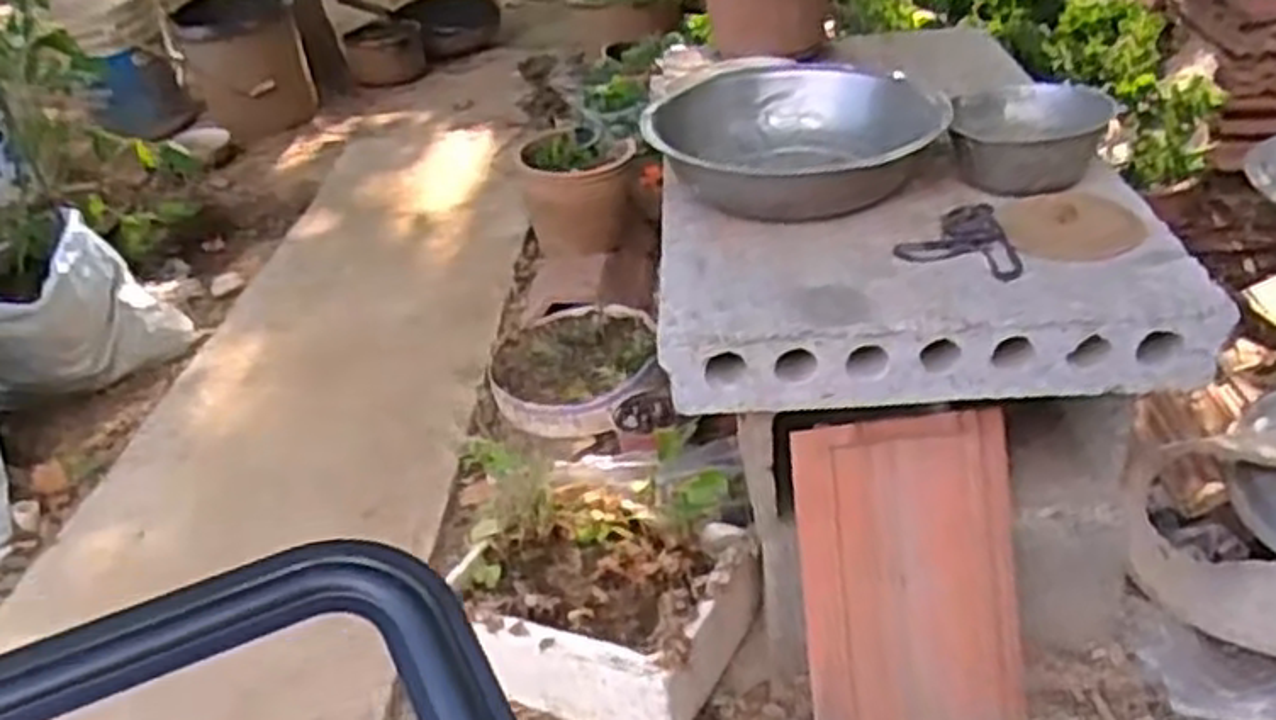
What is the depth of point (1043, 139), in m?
1.150
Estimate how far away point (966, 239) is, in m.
1.073
